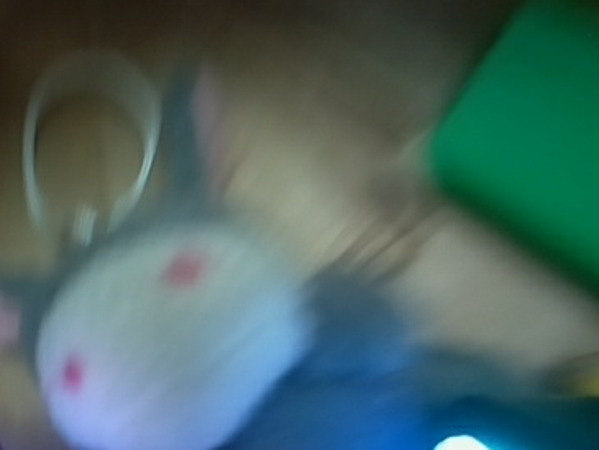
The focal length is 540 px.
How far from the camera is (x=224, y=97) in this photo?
98 millimetres

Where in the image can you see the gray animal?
[233,419]

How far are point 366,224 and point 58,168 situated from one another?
56 millimetres

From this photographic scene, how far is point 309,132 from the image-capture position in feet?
0.32

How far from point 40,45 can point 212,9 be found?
0.112 ft

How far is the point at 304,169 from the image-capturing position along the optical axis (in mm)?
96

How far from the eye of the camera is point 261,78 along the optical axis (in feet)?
0.32

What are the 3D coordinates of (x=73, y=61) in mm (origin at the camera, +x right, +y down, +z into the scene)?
(-42, -32, 99)

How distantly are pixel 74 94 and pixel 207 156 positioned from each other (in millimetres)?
29

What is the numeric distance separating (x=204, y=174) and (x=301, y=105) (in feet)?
0.07

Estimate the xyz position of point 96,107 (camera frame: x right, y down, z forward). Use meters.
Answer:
(-0.037, -0.022, 0.097)

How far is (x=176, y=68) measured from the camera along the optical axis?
9.9cm

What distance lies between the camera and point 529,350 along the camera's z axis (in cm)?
9.1

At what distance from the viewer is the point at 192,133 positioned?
97 millimetres

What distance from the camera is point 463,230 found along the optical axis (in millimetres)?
94
